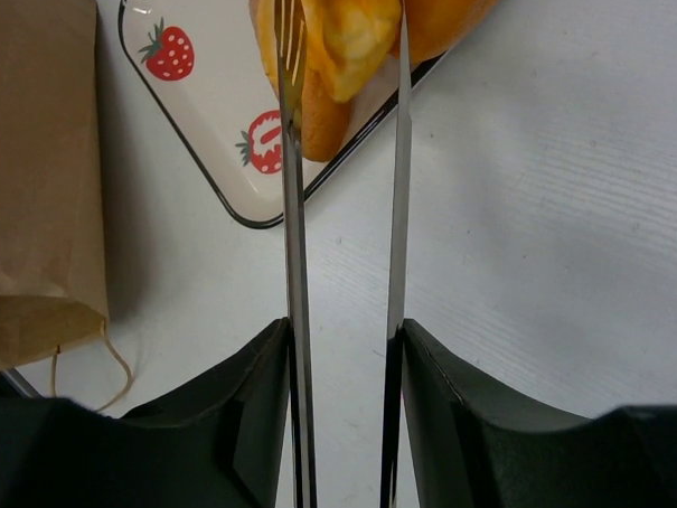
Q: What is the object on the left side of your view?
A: A paper bag
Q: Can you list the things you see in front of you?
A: A strawberry-patterned tray, bread-like items, a paper bag, tongs
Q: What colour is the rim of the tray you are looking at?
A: The rim of the tray is black.
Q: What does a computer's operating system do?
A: It manages the computer's hardware and lets other programs run on it.
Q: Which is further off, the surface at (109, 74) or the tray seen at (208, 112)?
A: the surface at (109, 74)
